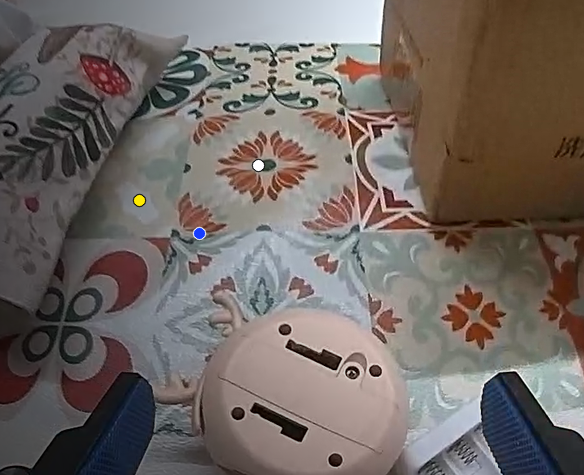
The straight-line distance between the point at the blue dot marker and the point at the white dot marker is 56 mm.
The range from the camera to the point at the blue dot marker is 243 mm.
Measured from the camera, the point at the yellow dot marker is 259 mm away.
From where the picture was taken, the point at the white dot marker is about 274 mm away.
